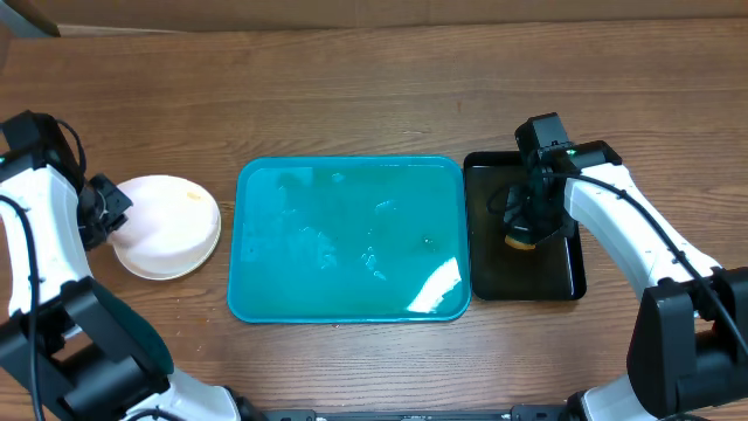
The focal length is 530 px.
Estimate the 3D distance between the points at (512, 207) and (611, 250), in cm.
25.2
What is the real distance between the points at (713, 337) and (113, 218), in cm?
71.5
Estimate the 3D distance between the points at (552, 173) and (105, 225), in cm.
58.6
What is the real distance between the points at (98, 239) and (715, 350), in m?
0.731
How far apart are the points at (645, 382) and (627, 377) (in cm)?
8.1
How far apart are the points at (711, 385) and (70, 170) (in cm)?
66.1
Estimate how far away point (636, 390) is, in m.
0.494
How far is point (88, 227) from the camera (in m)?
0.708
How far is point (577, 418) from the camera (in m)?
0.690
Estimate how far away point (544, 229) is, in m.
0.764
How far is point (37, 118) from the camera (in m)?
0.653
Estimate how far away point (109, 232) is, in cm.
74.5
